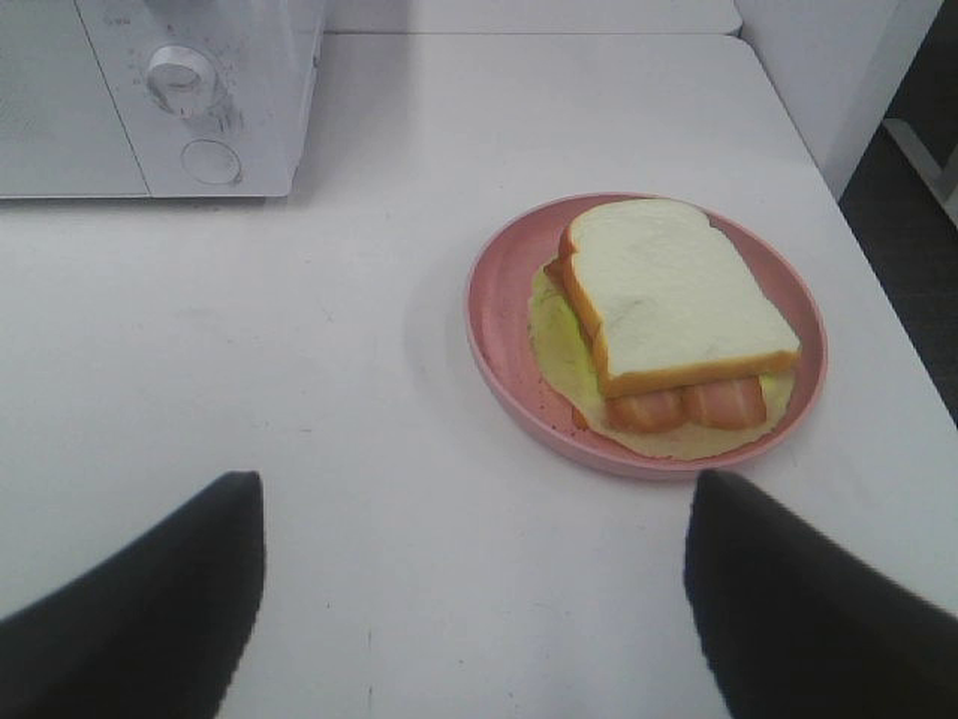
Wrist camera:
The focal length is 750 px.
Along the tool axis, the sandwich @ 672,292 sits beyond the tool tip by 29.0cm.
Relative to the jaws, the side-to-side position of the sandwich @ 672,292 is 11.3cm to the right.
Along the gripper's pointing direction, the pink plate @ 500,345 lies ahead of the fingertips by 30.2cm.
